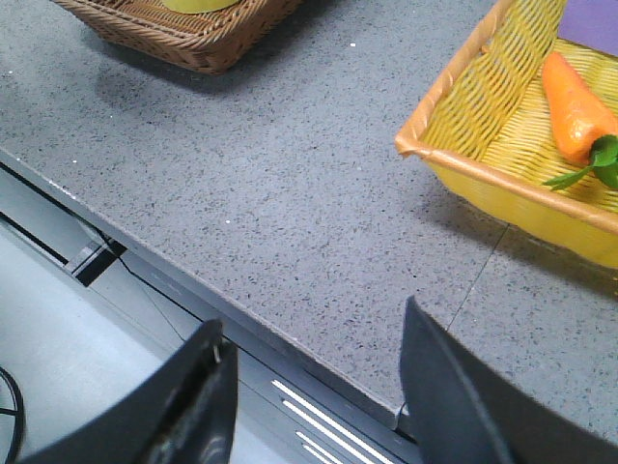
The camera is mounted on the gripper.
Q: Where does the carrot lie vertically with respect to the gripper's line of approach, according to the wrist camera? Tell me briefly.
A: A correction of 0.017 m up.
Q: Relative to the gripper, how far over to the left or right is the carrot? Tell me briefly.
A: It comes to 0.183 m right.
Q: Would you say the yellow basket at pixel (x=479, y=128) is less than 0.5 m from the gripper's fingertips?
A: Yep.
